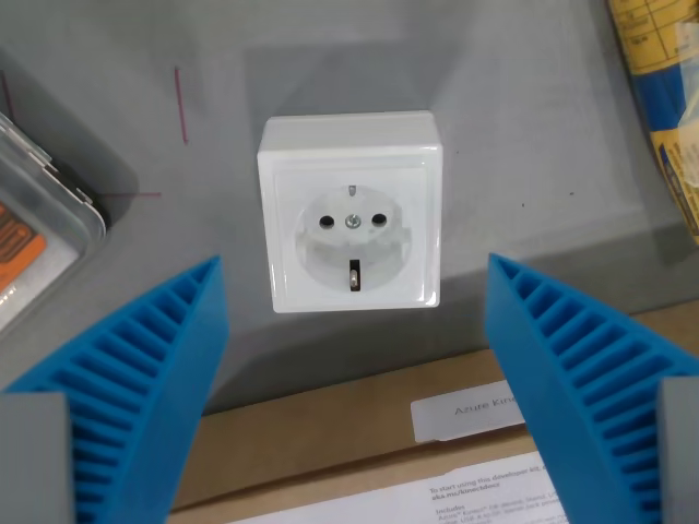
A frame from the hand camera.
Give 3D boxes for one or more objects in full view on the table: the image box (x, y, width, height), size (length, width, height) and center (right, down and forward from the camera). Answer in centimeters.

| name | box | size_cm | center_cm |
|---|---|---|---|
| white power socket | [258, 111, 184, 201] | [6.0, 6.0, 5.1] | [0.1, -2.1, 24.6] |

